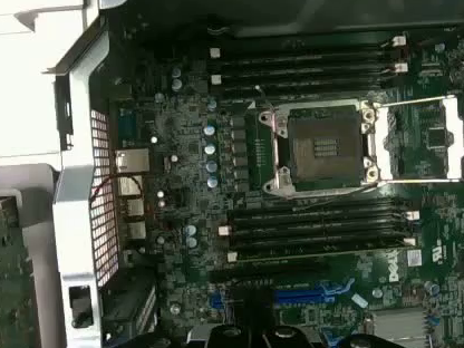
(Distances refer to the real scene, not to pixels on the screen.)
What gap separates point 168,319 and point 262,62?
220 mm

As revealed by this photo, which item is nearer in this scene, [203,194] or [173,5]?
[173,5]

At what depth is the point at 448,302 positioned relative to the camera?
1.191 ft

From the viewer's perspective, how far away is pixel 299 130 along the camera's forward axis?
0.35 m

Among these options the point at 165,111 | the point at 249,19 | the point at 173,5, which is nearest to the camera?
the point at 173,5

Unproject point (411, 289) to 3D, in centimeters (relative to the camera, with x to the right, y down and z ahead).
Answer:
(14.7, 9.5, 36.1)

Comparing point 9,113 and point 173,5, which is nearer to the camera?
point 173,5

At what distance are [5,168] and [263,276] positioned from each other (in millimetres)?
232

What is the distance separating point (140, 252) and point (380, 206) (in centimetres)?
19.5

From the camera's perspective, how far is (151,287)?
333mm

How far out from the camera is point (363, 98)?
352 millimetres

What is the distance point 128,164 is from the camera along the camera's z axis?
321 mm

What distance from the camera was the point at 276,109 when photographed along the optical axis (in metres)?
0.35

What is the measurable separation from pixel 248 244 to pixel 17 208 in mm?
177

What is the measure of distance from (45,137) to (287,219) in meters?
0.21

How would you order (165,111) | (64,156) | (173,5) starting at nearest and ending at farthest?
(64,156) → (173,5) → (165,111)

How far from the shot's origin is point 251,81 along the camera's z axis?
1.143 feet

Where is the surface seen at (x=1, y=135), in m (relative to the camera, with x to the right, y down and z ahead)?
(-0.194, -0.032, 0.364)

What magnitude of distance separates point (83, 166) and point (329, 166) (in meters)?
0.20

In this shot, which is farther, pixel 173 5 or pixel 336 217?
pixel 336 217

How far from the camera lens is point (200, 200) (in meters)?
0.35

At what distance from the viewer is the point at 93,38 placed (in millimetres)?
212

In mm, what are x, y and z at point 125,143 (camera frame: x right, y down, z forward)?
(-83, -24, 339)
